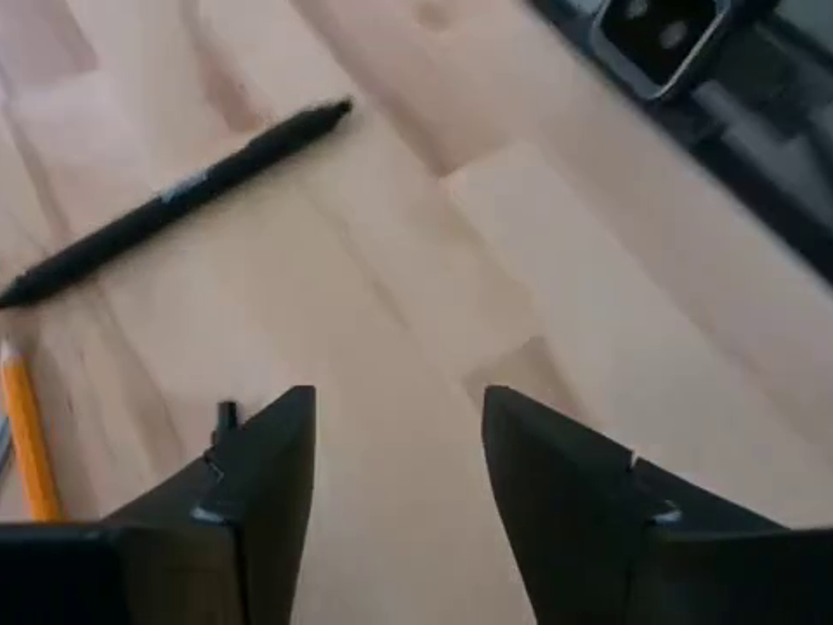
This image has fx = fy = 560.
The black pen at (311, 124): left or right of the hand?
left
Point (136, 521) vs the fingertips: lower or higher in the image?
lower
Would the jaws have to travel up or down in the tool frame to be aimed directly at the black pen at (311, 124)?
up
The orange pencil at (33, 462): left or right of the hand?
left
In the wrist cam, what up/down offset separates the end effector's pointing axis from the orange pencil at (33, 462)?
down: 3.6 cm
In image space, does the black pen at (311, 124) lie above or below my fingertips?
above
